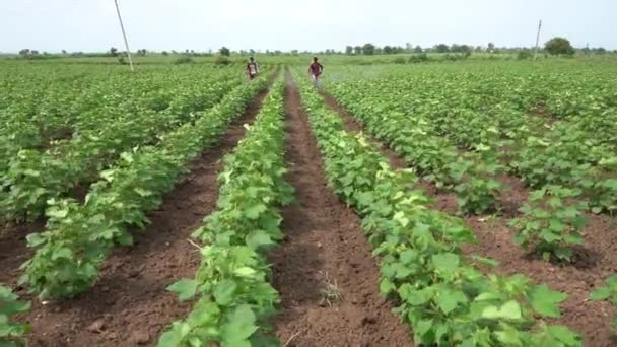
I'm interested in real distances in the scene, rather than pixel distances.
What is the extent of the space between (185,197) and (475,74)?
76.0 feet

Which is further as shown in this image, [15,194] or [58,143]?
[58,143]

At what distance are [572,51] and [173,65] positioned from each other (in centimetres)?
6381

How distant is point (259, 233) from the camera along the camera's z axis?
392 cm

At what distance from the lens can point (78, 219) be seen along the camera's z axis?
4070 mm

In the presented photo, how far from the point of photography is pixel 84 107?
1290cm

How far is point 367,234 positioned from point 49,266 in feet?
10.5

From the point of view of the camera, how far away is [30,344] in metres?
3.62

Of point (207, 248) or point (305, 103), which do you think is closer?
point (207, 248)

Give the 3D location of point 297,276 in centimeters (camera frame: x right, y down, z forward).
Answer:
(-10, 101, 465)

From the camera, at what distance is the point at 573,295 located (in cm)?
410

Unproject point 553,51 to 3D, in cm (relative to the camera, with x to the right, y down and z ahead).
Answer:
(4006, -1999, 7719)

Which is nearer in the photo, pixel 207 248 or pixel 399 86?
pixel 207 248

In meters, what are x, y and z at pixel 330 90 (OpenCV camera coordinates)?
(0.94, -3.56, 20.34)

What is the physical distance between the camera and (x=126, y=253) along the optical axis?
16.9 ft

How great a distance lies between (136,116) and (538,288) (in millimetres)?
10387

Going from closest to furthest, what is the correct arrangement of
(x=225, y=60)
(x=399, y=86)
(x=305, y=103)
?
(x=305, y=103) < (x=399, y=86) < (x=225, y=60)

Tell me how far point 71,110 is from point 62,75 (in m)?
21.8

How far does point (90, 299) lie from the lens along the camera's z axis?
13.9 ft

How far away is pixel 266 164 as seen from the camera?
19.2 feet

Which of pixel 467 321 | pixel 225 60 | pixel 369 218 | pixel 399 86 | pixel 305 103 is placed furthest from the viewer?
pixel 225 60

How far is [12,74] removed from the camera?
30.7 m

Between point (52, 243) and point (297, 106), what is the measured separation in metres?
14.2
